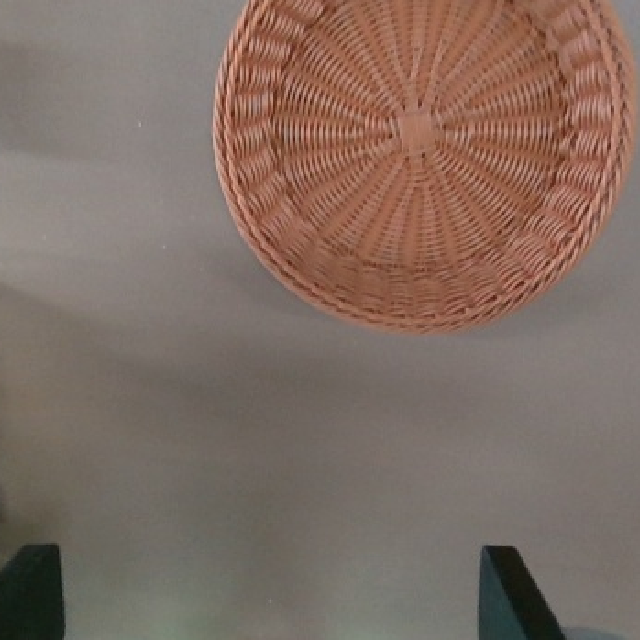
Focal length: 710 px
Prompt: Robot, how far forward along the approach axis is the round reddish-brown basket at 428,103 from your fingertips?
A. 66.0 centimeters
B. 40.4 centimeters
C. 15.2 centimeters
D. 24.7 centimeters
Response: B

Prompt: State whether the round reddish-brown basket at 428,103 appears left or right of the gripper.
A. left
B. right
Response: B

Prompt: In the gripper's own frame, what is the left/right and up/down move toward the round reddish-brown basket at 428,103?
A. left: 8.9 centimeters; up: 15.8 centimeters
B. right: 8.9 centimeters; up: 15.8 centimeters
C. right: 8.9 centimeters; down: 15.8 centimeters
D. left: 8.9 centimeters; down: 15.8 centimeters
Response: B

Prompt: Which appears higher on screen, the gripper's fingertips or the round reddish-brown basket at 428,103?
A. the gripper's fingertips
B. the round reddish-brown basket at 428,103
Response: B

